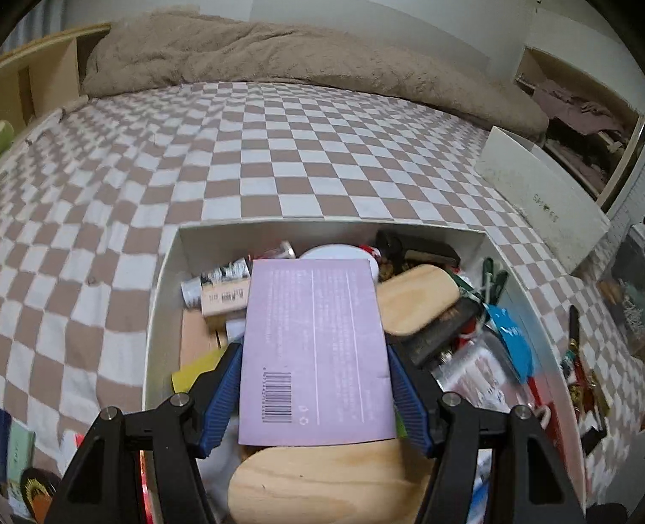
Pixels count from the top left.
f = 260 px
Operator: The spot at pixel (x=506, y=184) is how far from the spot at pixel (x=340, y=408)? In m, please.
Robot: 0.527
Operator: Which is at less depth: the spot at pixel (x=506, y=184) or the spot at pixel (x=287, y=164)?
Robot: spot at pixel (x=287, y=164)
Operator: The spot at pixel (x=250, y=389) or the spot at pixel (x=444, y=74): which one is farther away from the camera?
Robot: spot at pixel (x=444, y=74)
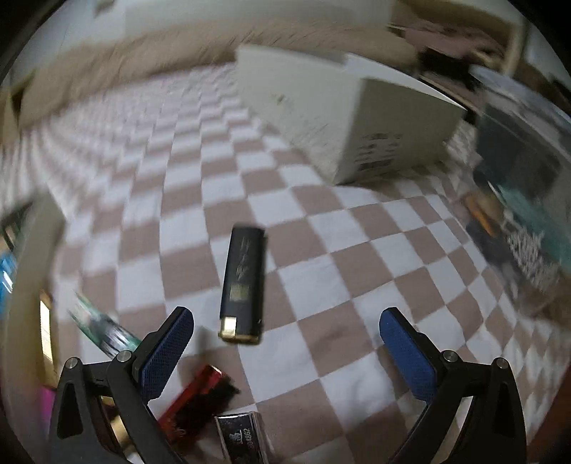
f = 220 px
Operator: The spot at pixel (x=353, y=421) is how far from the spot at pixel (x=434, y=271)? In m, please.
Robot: 0.136
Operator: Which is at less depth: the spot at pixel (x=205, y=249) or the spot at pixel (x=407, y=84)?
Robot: spot at pixel (x=205, y=249)
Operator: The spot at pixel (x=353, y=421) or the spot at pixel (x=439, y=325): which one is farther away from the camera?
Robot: spot at pixel (x=439, y=325)
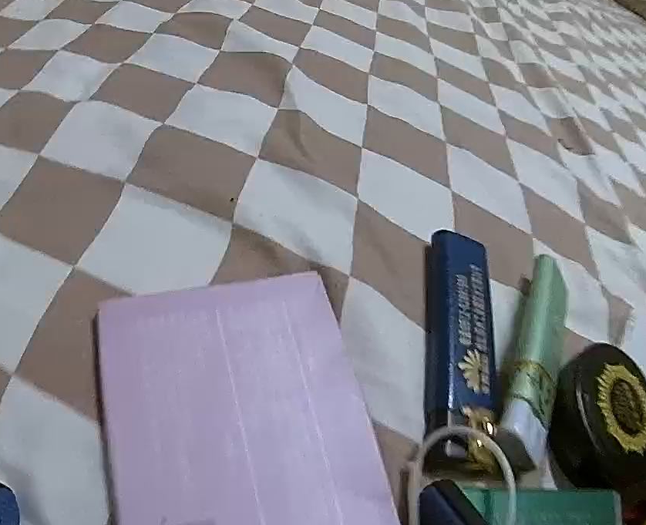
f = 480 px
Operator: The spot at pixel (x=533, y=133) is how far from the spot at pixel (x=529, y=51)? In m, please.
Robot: 0.158
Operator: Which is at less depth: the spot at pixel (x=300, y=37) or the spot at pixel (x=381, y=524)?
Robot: spot at pixel (x=381, y=524)
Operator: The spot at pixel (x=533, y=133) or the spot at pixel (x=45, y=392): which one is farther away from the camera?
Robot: spot at pixel (x=533, y=133)
